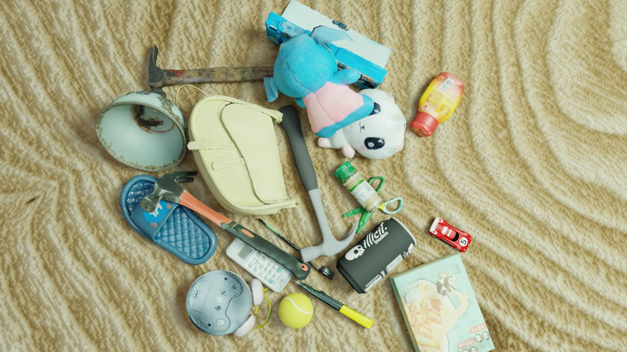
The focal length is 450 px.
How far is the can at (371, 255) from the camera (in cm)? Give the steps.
Endpoints: (346, 280), (406, 227)
Actual span ~ 15.3 cm
Span in pixels = sqrt((406 - 346)**2 + (280 - 227)**2) = 80 px
Distance from the camera = focal length * actual span / span in pixels = 450 * 15.3 / 80 = 86.1 cm
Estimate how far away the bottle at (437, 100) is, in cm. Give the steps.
Endpoints: (455, 76), (417, 134)
Actual span ~ 14.3 cm
Span in pixels = sqrt((455 - 417)**2 + (134 - 76)**2) = 69 px
Distance from the camera = focal length * actual span / span in pixels = 450 * 14.3 / 69 = 93.3 cm
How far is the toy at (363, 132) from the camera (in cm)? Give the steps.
Endpoints: (317, 139), (404, 139)
Actual span ~ 17.0 cm
Span in pixels = 404 - 317 = 87 px
Distance from the camera = focal length * actual span / span in pixels = 450 * 17.0 / 87 = 87.9 cm
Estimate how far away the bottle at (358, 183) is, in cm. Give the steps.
Endpoints: (339, 166), (377, 208)
Actual span ~ 11.2 cm
Span in pixels = sqrt((377 - 339)**2 + (208 - 166)**2) = 57 px
Distance from the camera = focal length * actual span / span in pixels = 450 * 11.2 / 57 = 88.4 cm
